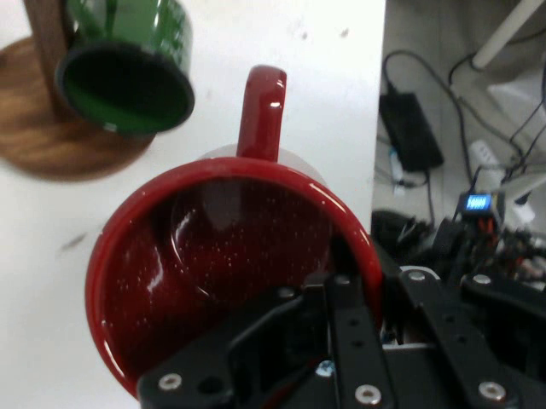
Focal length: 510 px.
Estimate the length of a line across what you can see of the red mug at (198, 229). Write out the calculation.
Actual size ≈ 7.7 cm
Opposite edges: (89, 263), (328, 190)
Size in the image = √((328 - 89)² + (263 - 190)²) = 250 px
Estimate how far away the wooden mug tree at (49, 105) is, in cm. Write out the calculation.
Actual size ≈ 13.7 cm
Opposite edges: (10, 45), (97, 176)
Size in the image = √((97 - 10)² + (176 - 45)²) = 157 px
Depth = focal length · actual size / size in the image = 510 · 13.7 / 157 = 44.5 cm
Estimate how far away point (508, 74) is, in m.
1.41
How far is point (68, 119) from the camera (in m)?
0.42
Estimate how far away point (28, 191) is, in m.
0.40
